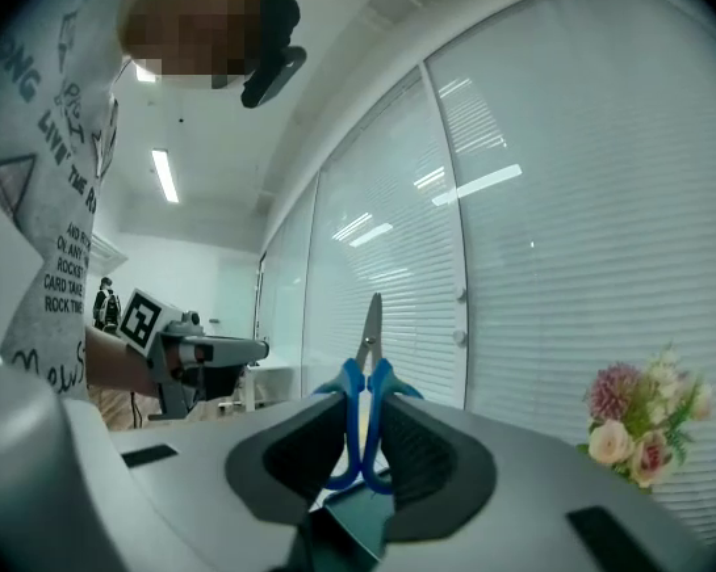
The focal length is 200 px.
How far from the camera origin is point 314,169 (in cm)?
165.5

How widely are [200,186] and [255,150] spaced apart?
5.208 feet

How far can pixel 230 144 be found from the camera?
2245 mm

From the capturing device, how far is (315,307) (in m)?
1.204

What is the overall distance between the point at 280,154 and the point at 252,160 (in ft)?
1.439

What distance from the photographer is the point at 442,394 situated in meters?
0.476

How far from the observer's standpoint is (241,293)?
3708 mm

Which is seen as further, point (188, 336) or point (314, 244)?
point (314, 244)

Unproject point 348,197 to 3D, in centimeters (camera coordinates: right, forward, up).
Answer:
(-5.4, 107.2, 50.2)

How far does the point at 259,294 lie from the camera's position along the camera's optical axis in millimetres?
3741

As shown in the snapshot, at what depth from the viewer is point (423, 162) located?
25.28 inches

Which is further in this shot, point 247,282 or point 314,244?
point 247,282

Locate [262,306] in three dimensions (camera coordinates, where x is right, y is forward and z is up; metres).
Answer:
(-1.525, 2.974, -0.313)

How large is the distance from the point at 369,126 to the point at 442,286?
3.634ft

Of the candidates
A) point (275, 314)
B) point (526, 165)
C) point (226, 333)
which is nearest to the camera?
point (526, 165)

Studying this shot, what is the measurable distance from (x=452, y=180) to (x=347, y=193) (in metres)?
0.693

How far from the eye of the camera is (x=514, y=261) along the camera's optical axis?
0.378 meters
